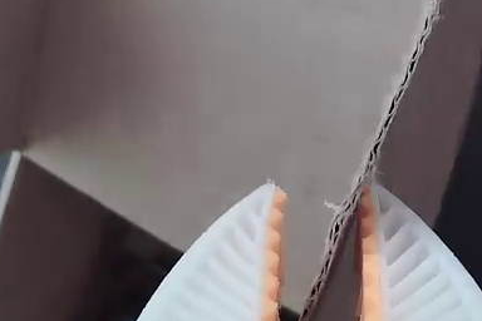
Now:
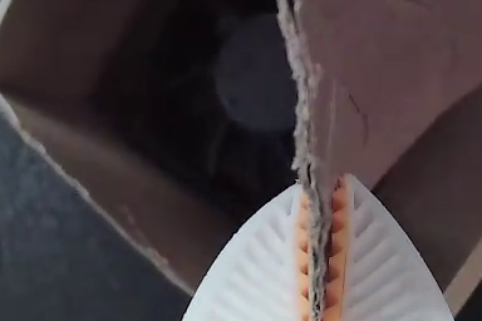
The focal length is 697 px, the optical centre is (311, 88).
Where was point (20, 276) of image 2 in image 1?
out of view
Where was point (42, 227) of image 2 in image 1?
out of view
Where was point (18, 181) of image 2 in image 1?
out of view
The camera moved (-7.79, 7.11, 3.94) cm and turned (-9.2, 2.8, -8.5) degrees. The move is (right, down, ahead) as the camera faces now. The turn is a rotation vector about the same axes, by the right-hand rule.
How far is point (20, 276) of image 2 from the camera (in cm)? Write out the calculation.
Match in image 1: out of view, so can't triangulate
Depth ≈ 29.9 cm
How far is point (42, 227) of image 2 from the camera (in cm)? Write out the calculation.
Match in image 1: out of view, so can't triangulate
Depth ≈ 30.0 cm
